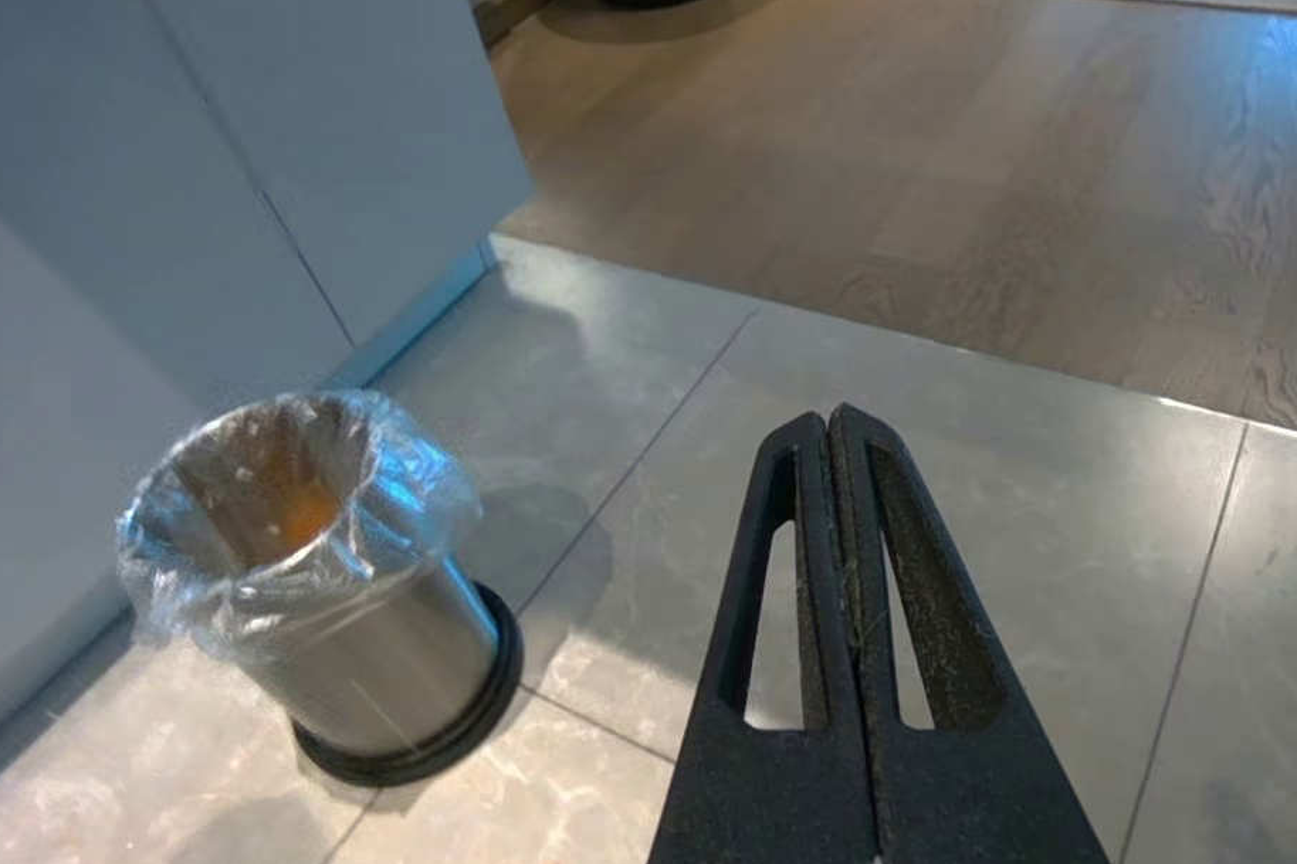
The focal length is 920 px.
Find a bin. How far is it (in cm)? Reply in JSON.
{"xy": [319, 589], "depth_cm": 62.1}
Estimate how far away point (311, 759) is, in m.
0.843
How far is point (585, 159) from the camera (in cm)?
144.6
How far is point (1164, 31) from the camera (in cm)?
149.3
